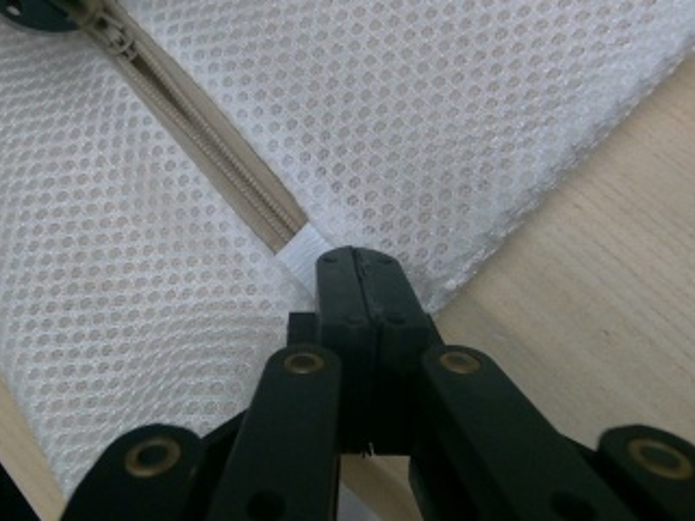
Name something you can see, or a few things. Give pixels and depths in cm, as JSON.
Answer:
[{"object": "closed zipper", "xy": [203, 135], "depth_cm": 11.9}]

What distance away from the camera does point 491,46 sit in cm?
11.3

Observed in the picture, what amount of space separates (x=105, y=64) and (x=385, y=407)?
117 mm

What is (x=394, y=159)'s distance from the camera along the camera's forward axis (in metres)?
0.114

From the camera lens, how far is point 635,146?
110 mm

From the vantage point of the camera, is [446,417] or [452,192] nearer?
[446,417]

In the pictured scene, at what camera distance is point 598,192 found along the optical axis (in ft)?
0.359

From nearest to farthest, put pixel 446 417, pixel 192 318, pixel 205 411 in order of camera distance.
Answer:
pixel 446 417 → pixel 205 411 → pixel 192 318

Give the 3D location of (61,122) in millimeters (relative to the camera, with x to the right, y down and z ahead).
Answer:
(-80, -39, 126)

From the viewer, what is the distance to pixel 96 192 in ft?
0.398

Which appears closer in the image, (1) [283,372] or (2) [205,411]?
(1) [283,372]

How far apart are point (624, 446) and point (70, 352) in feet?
0.393

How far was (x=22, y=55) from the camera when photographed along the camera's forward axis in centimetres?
12.9

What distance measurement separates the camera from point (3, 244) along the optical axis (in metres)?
0.122

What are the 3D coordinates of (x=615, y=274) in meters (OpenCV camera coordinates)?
(0.058, 0.003, 0.107)

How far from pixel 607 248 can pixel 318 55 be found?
0.269ft

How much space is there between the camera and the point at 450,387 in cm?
6.4
